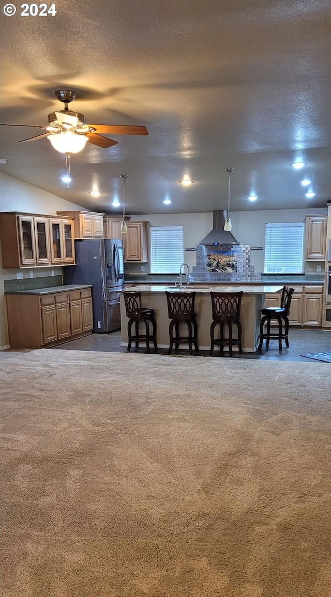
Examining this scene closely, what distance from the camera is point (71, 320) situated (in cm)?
655

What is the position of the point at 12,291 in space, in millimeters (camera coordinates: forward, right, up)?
(6035, -2369, 116)

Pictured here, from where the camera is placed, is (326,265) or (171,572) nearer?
(171,572)

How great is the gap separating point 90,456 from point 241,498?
1.03 m

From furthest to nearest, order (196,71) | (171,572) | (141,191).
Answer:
(141,191) → (196,71) → (171,572)

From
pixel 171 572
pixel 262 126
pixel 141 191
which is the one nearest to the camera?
pixel 171 572

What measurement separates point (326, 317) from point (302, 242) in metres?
1.53

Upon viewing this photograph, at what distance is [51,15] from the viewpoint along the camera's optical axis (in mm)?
2080

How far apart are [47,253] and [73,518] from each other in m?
4.92

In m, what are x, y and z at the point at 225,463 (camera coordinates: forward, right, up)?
(2.51, 0.38, -1.06)

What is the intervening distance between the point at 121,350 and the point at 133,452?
3.20 metres

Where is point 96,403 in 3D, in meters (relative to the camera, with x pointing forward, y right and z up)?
(3.53, -0.62, -0.95)

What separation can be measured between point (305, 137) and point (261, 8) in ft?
7.80

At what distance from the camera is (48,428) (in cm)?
304

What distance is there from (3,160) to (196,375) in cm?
363

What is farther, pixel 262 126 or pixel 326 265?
pixel 326 265

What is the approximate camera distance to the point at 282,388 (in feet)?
12.7

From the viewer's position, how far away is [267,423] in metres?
3.08

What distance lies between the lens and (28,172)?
5.65 m

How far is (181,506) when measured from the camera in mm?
2100

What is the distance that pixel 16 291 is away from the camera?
241 inches

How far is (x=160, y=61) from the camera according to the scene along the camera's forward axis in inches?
100

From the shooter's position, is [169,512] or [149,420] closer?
[169,512]
